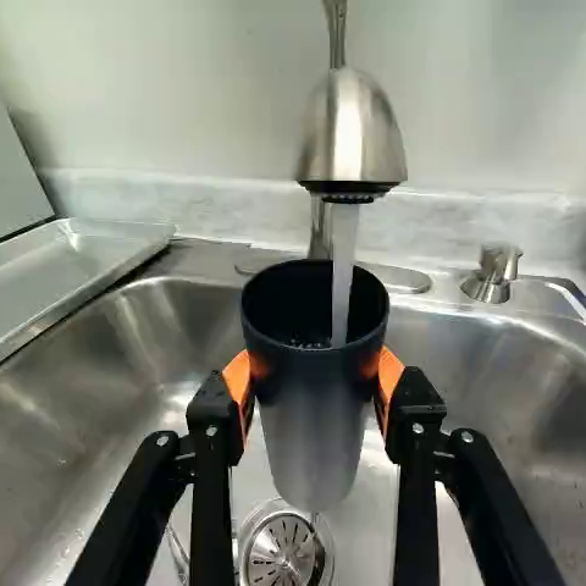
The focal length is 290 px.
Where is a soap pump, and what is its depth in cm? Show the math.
Location: (495, 272)
Opposite edges: (481, 301), (502, 243)
Size in pixels = sqrt((502 - 481)^2 + (301 - 243)^2) = 62 px
Real size: about 6.7 cm
Distance = focal length * real size / size in pixels = 290 * 6.7 / 62 = 31.3 cm
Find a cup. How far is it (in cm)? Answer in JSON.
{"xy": [311, 441], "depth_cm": 14.3}
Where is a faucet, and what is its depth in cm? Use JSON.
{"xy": [349, 136], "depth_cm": 11.9}
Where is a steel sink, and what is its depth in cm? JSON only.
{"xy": [520, 404], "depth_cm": 32.9}
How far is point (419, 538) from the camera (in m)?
0.09
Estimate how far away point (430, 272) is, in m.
0.39
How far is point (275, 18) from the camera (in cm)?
33.6
